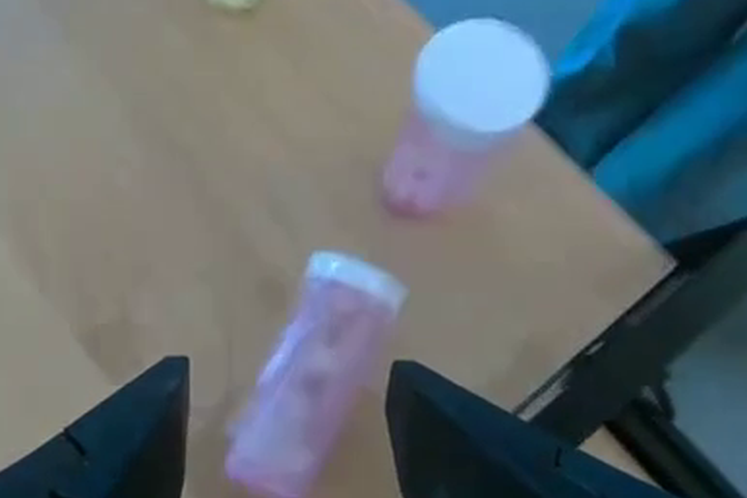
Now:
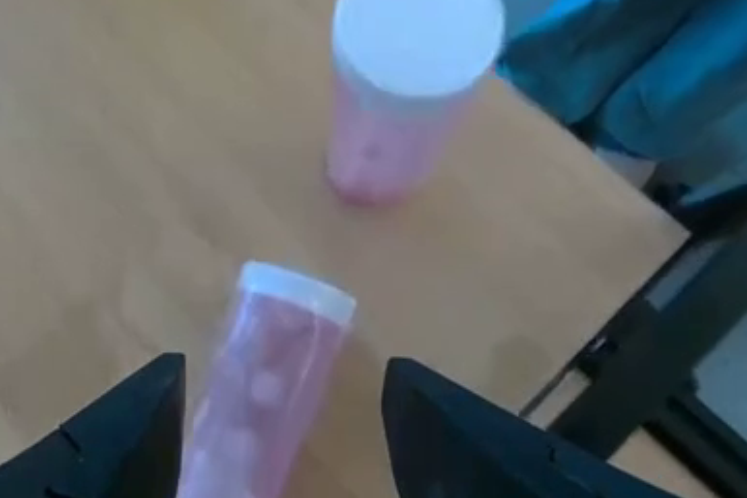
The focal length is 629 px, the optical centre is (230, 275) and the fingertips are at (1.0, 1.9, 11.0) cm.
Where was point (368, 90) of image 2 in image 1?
[440, 121]
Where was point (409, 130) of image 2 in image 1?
[460, 159]
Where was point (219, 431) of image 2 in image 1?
[282, 392]
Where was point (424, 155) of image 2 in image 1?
[468, 179]
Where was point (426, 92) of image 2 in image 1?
[480, 128]
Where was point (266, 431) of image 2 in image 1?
[320, 396]
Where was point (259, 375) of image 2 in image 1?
[319, 348]
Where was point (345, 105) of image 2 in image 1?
[413, 132]
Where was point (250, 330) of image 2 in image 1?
[317, 309]
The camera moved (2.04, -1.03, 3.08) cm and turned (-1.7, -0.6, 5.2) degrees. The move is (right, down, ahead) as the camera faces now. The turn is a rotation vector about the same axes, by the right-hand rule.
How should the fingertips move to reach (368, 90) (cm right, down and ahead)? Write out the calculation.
In image 1: (440, 121)
Lens distortion: small
Without the rotation = (440, 121) rotated by (1.7, 0.6, -5.2) degrees = (433, 82)
Disparity in x = 433 − 368 = 65 px
Pixels from centre = 433 − 230 = 203 px
Depth = (focal length × move right − pixels from centre × move ahead) / disparity = (629 × 2.04 − 203 × 3.08) / 65 = (1283.16 − 625.24) / 65 = 657.92 / 65 = 10.1 cm
Right of the camera = (x − centre x) × depth / focal length = (368 − 230) × 10.1 / 629 = 2.2 cm
Down from the camera = (y − centre y) × depth / focal length = (90 − 275) × 10.1 / 629 = -3.0 cm
Offset = (right, down, depth) − fingertips = (2.2, -3.0, 10.1) − (1.0, 1.9, 11.0) = (1.2, -4.9, -0.9) cm
Between the fingers? no
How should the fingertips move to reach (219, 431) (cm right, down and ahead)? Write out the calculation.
In image 1: (282, 392)
Lens distortion: small
Without the rotation = (282, 392) rotated by (1.7, 0.6, -5.2) degrees = (298, 367)
Disparity in x = 298 − 219 = 79 px
Pixels from centre = 298 − 230 = 68 px
Depth = (focal length × move right − pixels from centre × move ahead) / disparity = (629 × 2.04 − 68 × 3.08) / 79 = (1283.16 − 209.44) / 79 = 1073.72 / 79 = 13.6 cm
Right of the camera = (x − centre x) × depth / focal length = (219 − 230) × 13.6 / 629 = -0.2 cm
Down from the camera = (y − centre y) × depth / focal length = (431 − 275) × 13.6 / 629 = 3.4 cm
Offset = (right, down, depth) − fingertips = (-0.2, 3.4, 13.6) − (1.0, 1.9, 11.0) = (-1.2, 1.5, 2.6) cm
Between the fingers? no
